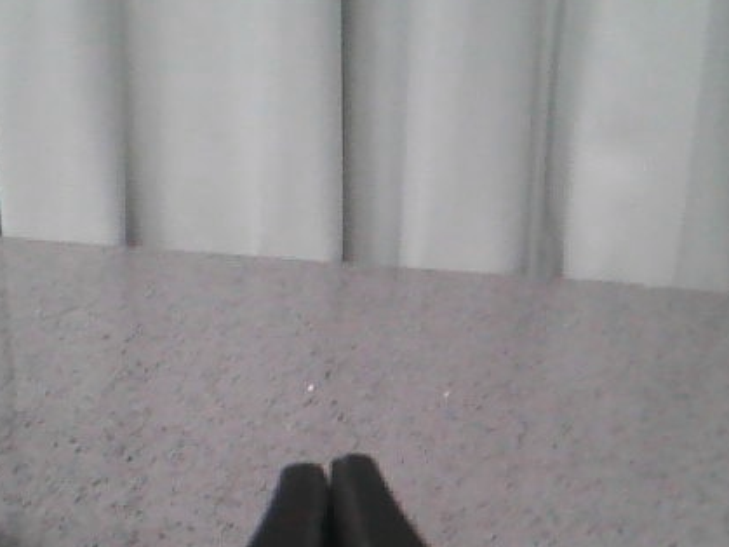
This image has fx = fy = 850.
Operator: Find the distance between the spot at (x=39, y=303) and the camera.
Robot: roughly 0.534 metres
Operator: How far is the spot at (x=663, y=202) from me, looking through this camera?
Robot: roughly 0.630 metres
Operator: Estimate, in the real 3D scene, the distance from the spot at (x=352, y=182) to the spot at (x=388, y=47).
Robot: roughly 0.102 metres
Operator: Distance between the spot at (x=39, y=303) and the spot at (x=663, y=202) please
Robot: roughly 0.439 metres
Operator: What is the Euclidean distance between the spot at (x=9, y=450) and the spot at (x=223, y=72)?
Robot: roughly 0.337 metres
Operator: is the spot at (x=223, y=72) closer than 0.4 metres to the camera
(yes/no)
Robot: no
Operator: In this picture, how far from the camera is the spot at (x=9, y=450)?
Robot: roughly 0.382 metres
